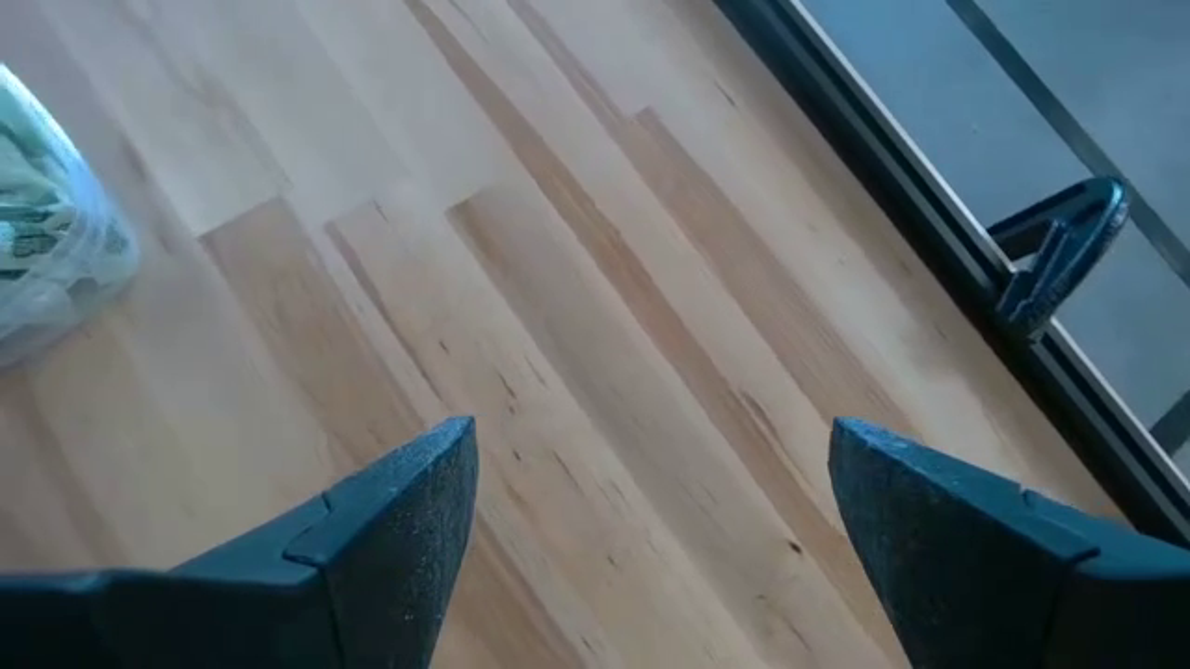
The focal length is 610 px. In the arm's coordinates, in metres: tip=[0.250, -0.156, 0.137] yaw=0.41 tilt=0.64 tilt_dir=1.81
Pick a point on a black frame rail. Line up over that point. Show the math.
Black frame rail: at (1112, 445)
Where the gripper would land: (586, 475)
Error right in the picture ≈ 0.245 m
Error up in the picture ≈ 0.015 m
Picture right, in the arm's axes = (cos(yaw), sin(yaw)) = (cos(0.41), sin(0.41)) = (0.917, 0.399)
Picture up, in the arm's axes = (-sin(yaw), cos(yaw)) = (-0.399, 0.917)
Move = error right · picture right + error up · picture up = 0.245 · (0.917, 0.399) + 0.015 · (-0.399, 0.917) = (0.219, 0.112) m
Goal = tip + move = (0.250, -0.156) + (0.219, 0.112) = (0.469, -0.044) m
Distance to move = √(0.219² + 0.112²) = 0.246 m
Lined up before the move (within 0.02 m)? 0.246 ≥ 0.02, so no
